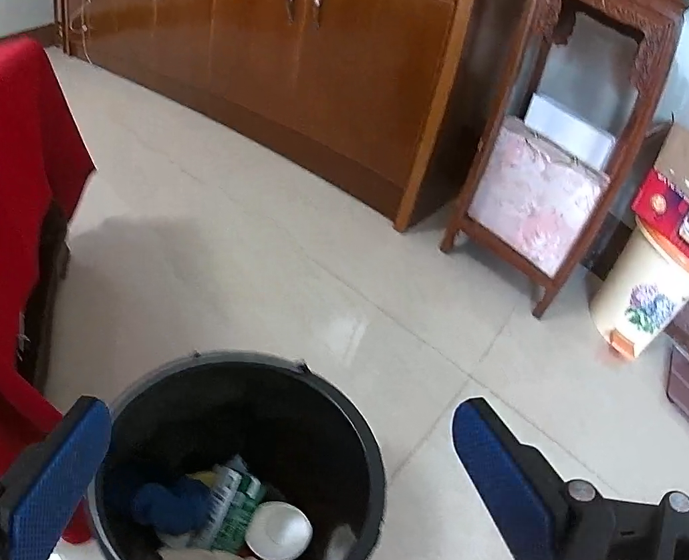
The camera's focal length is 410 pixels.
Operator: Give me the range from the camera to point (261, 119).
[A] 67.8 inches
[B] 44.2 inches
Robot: B
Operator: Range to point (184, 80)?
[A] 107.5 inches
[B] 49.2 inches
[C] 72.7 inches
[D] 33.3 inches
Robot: B
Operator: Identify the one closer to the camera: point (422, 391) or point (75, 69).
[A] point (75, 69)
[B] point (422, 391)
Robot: B
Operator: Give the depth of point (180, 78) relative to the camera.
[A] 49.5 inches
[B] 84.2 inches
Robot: A
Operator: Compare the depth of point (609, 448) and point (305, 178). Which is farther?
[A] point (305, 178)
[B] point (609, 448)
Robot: A
